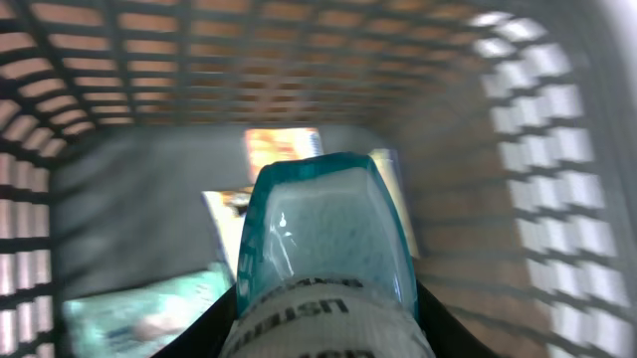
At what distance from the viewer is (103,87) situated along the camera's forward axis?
0.753 ft

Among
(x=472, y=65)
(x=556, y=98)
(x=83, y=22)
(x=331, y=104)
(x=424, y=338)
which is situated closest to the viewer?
(x=424, y=338)

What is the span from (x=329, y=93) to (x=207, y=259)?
201 millimetres

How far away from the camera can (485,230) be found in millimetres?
311

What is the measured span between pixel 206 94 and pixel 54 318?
21.4 centimetres

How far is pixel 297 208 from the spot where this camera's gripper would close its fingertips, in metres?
0.03

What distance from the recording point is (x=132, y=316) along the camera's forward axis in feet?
0.88

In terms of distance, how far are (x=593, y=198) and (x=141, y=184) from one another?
37.7cm

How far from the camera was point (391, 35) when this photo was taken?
230 mm

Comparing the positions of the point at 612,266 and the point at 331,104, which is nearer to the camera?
the point at 612,266

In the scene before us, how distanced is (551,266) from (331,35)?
25.2cm

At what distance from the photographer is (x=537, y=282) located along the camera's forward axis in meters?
0.27

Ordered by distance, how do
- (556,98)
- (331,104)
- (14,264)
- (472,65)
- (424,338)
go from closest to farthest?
(424,338)
(14,264)
(556,98)
(472,65)
(331,104)

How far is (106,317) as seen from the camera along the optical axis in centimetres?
26.0

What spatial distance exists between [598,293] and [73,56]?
0.39m

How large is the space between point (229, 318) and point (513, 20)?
26.9cm

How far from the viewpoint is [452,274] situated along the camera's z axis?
346 millimetres

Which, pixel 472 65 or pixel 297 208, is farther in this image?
pixel 472 65

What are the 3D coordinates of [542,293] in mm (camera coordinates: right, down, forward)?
(186, 96, 268)

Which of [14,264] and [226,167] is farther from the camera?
[226,167]

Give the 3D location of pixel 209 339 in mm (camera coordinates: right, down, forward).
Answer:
(-23, 33, 67)

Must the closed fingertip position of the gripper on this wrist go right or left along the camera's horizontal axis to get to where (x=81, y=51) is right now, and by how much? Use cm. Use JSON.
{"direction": "left", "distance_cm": 14.2}

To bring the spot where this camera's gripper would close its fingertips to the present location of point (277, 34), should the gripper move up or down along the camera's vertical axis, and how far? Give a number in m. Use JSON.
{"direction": "up", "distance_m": 0.127}

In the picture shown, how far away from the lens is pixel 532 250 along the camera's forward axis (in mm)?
274

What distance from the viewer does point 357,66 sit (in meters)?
0.26

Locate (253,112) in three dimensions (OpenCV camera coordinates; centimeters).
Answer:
(-6.7, -6.6, 32.0)

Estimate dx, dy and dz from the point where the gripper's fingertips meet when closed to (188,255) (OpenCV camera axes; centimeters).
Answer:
(-12.8, 4.0, 22.0)
